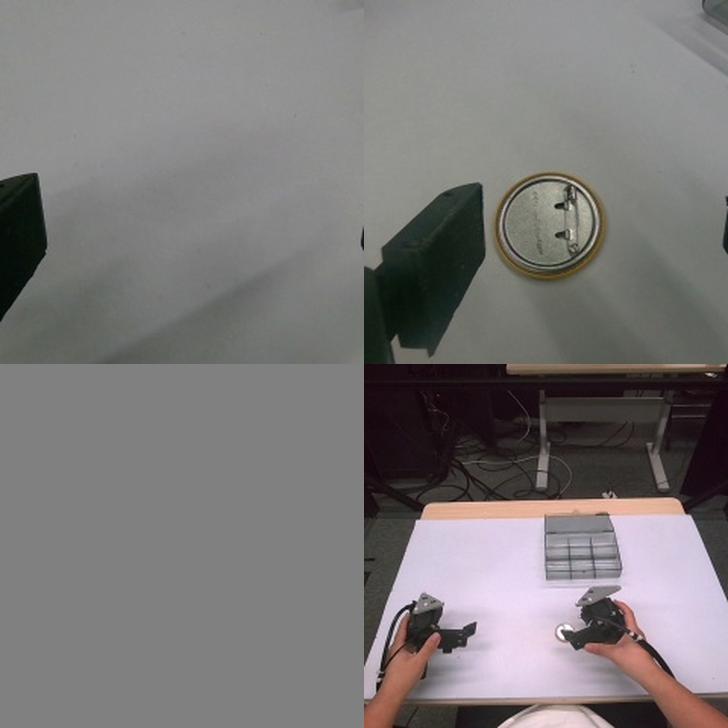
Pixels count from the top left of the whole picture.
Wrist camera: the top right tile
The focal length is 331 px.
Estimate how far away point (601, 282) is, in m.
0.12
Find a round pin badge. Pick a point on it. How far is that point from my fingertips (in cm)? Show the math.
Where the fingertips would meet: at (600, 200), depth ~ 11.2 cm
Round pin badge: at (551, 225), depth ~ 13.2 cm
Forward = object depth - fingertip depth = 13.2 - 11.2 = 2.0 cm
Right of the fingertips ~ -1.8 cm
Down from the fingertips ~ 1.1 cm
Total distance = sqrt(forward**2 + right**2 + down**2) = sqrt(2.0**2 + (-1.8)**2 + 1.1**2) = 2.9 cm
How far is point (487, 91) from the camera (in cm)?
16.5
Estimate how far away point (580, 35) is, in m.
0.18
